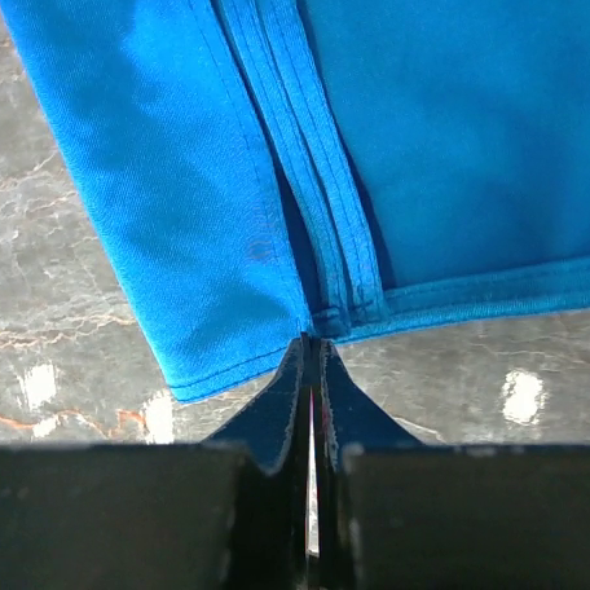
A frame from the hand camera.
Depth-wise, along the approach, the cloth at (343, 155) lies in front of the fingers by 37 millimeters.
To line the gripper up with the cloth at (343, 155), it needs to move 9 millimeters right.
